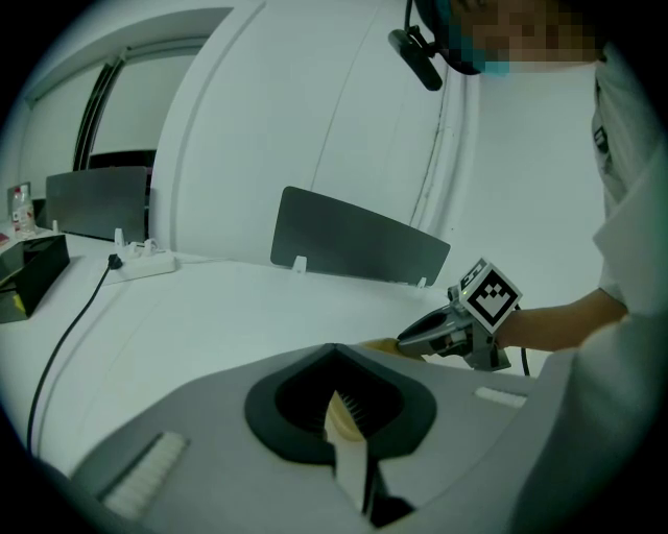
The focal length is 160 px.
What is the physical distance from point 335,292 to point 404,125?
768mm

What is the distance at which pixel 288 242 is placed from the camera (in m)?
0.456

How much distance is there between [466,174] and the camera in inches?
24.84

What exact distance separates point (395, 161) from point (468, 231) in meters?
0.582

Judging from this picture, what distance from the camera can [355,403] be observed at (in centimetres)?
7.4

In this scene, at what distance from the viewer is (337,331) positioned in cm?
30.3

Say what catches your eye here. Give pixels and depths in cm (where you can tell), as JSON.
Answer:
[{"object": "container", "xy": [381, 343], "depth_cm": 23.7}, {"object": "power strip", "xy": [141, 261]}]

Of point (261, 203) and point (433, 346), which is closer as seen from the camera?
point (433, 346)

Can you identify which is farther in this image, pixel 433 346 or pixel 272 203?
pixel 272 203

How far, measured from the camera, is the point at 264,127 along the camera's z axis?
0.393 metres

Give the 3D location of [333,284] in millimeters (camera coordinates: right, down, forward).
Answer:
(-4, 58, 506)

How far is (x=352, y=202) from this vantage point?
59.5 centimetres

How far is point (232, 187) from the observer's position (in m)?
0.435

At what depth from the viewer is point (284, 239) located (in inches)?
17.66

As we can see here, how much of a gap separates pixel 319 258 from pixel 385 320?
27.6 cm

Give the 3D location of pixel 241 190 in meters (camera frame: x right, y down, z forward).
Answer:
(-0.309, -0.253, 0.450)

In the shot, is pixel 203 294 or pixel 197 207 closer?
pixel 203 294

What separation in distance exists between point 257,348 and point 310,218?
360 millimetres
